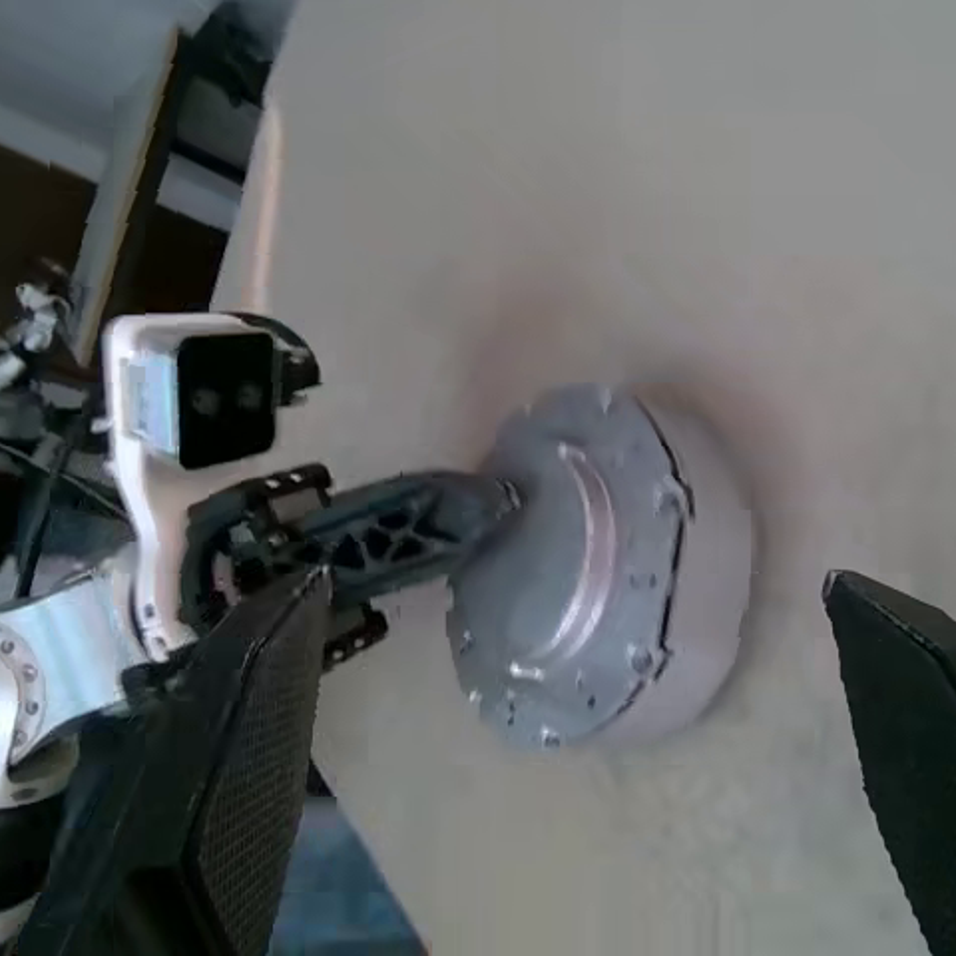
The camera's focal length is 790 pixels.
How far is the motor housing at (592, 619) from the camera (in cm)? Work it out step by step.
Physical size ≈ 8.8 cm
Edge pixels: (554, 748), (656, 404)
Size in pixels = sqrt((656 - 554)^2 + (748 - 404)^2) = 359 px
Depth = focal length * physical size / size in pixels = 790 * 8.8 / 359 = 19.4 cm
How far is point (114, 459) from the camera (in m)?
0.231
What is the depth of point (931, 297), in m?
0.174
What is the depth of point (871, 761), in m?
0.087
